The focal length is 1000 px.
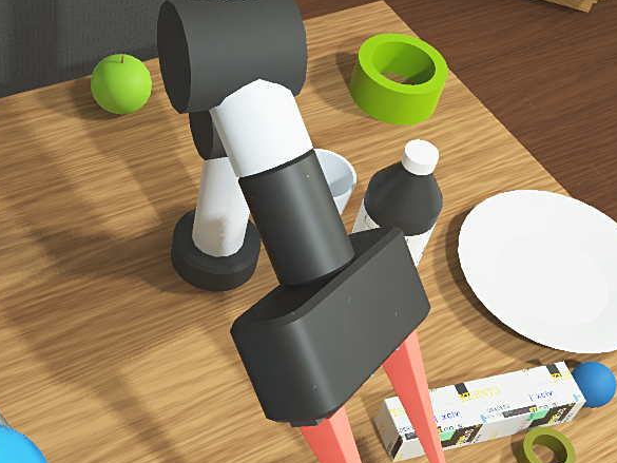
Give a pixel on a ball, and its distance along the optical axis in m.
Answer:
(595,383), 0.917 m

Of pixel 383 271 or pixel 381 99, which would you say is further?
pixel 381 99

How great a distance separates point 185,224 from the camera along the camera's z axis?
0.952 m

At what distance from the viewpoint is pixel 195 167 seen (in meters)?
1.052

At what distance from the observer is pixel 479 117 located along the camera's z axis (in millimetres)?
1189

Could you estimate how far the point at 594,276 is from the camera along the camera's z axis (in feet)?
3.448

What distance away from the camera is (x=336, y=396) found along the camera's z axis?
0.559 meters

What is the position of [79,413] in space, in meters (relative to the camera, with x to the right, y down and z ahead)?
(-0.195, 0.155, 0.841)

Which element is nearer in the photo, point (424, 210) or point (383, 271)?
point (383, 271)

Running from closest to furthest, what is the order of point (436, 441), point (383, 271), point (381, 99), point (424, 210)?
point (383, 271), point (436, 441), point (424, 210), point (381, 99)

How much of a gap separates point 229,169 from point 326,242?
277 millimetres

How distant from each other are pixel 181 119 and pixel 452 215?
1.028ft

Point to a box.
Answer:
(485, 409)

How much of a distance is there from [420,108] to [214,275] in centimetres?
35.4

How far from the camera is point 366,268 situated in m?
0.605

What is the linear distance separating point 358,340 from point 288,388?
0.053 meters

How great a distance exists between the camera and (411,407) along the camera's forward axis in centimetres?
66.9

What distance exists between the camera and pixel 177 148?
3.494 feet

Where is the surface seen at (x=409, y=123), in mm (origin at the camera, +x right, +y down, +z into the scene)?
(117, -124, 1157)
